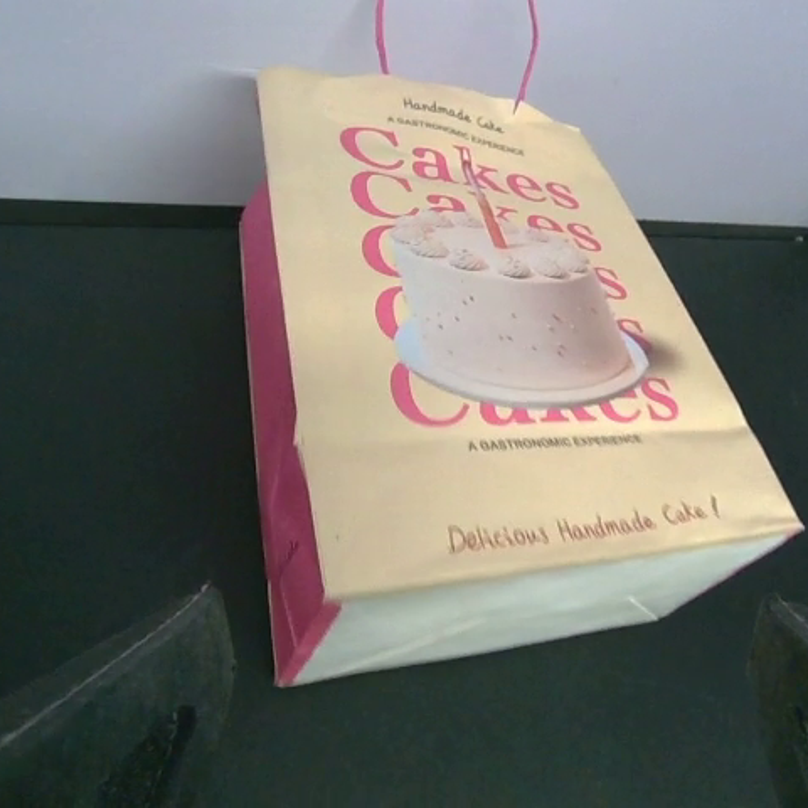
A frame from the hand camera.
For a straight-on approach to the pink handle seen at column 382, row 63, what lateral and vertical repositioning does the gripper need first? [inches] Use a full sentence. The offset is 2.6 inches to the left and 3.5 inches up.
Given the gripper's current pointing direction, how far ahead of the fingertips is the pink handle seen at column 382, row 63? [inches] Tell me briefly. Something like 13.9 inches.
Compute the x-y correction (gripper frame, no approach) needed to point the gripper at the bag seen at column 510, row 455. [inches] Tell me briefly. Move 0.2 inches to the right and 2.0 inches down.
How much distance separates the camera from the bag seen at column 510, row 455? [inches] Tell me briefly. About 9.8 inches from the camera.
